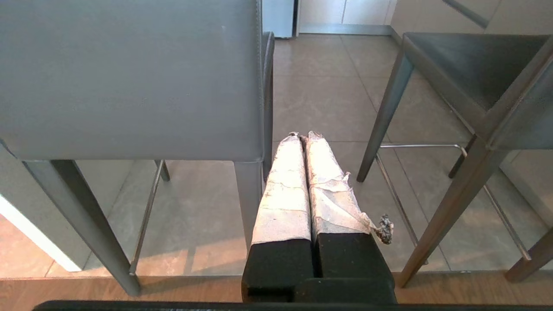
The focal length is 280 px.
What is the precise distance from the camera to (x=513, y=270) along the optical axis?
0.802 meters

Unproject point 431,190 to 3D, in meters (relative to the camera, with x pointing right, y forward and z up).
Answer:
(0.590, 1.068, -0.116)

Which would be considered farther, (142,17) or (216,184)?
(216,184)

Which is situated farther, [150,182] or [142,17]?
[150,182]

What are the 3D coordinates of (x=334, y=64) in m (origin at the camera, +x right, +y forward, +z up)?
(0.362, 1.781, 0.608)

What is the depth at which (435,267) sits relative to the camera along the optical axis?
0.852 metres

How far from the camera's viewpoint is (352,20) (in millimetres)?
2043

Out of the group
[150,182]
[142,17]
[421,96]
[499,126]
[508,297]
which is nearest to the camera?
[142,17]

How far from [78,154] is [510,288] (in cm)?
111.9

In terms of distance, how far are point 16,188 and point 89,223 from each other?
0.728ft

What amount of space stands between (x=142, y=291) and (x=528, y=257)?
1064 millimetres

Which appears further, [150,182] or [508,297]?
[150,182]

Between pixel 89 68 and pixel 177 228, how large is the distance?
0.708 meters

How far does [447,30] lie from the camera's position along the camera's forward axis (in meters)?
1.402

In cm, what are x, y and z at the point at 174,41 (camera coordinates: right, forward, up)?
(-10.2, 27.7, 11.8)

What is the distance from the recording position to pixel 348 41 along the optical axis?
6.652ft

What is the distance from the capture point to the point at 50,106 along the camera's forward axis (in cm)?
33.2

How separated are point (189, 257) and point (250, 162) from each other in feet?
1.869

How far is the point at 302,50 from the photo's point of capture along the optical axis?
1.910 m

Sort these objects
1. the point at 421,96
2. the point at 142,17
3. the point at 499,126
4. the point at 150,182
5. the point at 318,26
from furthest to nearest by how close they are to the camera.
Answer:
1. the point at 318,26
2. the point at 421,96
3. the point at 150,182
4. the point at 499,126
5. the point at 142,17

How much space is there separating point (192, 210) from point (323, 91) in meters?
0.971

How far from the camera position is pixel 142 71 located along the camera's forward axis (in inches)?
11.87

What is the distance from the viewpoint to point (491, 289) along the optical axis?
0.808 metres
